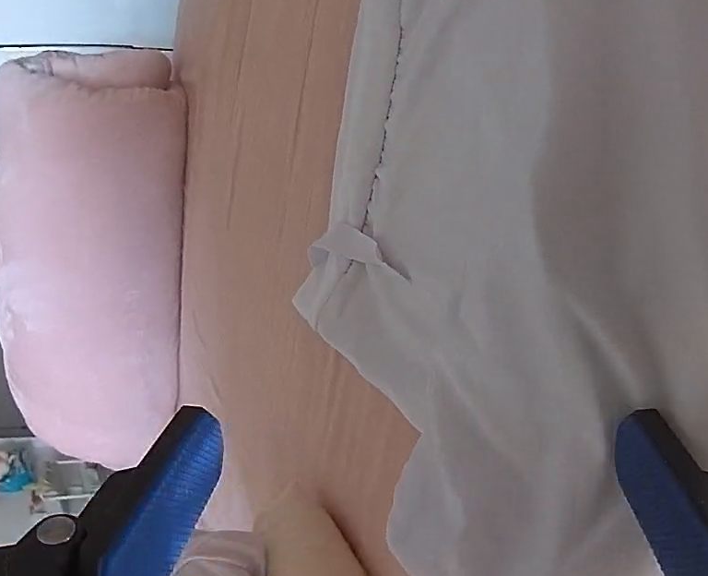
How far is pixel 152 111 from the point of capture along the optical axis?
882 mm

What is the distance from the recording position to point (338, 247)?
0.998ft

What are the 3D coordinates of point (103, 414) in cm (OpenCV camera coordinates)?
(-47.8, 24.1, 99.1)

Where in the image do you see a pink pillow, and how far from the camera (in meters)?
(83,253), 0.890 meters

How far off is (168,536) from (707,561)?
86mm

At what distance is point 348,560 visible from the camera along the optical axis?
313 millimetres

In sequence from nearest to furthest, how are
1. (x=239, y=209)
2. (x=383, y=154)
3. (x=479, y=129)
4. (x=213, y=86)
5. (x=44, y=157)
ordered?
(x=479, y=129), (x=383, y=154), (x=239, y=209), (x=213, y=86), (x=44, y=157)

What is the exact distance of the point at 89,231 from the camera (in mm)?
881

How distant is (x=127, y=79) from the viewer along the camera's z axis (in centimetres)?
91.0

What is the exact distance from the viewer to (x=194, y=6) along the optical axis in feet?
3.063

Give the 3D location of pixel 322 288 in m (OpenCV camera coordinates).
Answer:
(-0.018, 0.000, 0.325)

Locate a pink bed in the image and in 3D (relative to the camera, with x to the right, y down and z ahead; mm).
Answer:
(277, 13), at (-70, -231, 443)

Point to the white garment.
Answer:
(608, 105)

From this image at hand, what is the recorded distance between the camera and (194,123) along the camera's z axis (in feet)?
2.831

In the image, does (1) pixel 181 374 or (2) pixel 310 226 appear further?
(1) pixel 181 374

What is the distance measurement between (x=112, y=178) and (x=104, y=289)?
7.49 inches

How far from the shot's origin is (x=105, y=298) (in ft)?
3.036

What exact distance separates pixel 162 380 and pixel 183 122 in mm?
471

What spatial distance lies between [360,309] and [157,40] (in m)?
2.007

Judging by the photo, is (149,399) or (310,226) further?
(149,399)
